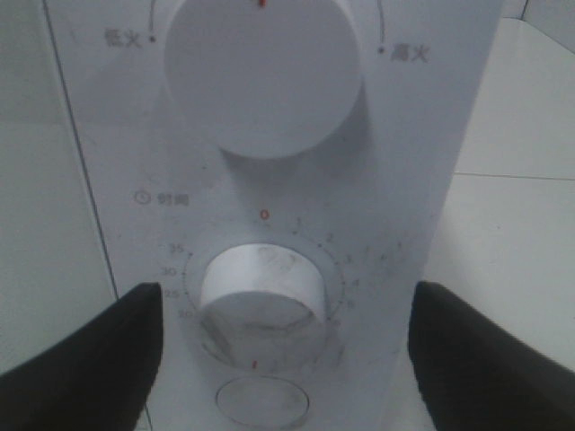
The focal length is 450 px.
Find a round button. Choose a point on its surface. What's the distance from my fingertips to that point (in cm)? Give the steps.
Where the fingertips would meet: at (288, 314), depth ≈ 12.0 cm
Round button: at (264, 80), depth ≈ 8.3 cm
Ahead = object depth - fingertip depth = 8.3 - 12.0 = -3.7 cm
Right of the fingertips ≈ -0.4 cm
Down from the fingertips ≈ -5.3 cm
Total distance = √(ahead² + right² + down²) = √((-3.7)² + (-0.4)² + (-5.3)²) = 6.5 cm
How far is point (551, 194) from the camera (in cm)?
38.8
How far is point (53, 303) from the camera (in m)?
0.147
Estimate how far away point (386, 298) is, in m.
0.138
